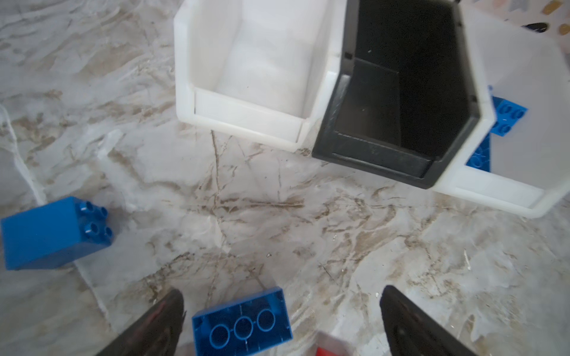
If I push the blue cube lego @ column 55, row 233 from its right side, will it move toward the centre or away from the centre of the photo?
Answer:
away from the centre
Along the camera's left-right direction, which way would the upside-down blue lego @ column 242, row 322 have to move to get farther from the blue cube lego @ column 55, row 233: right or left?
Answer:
right
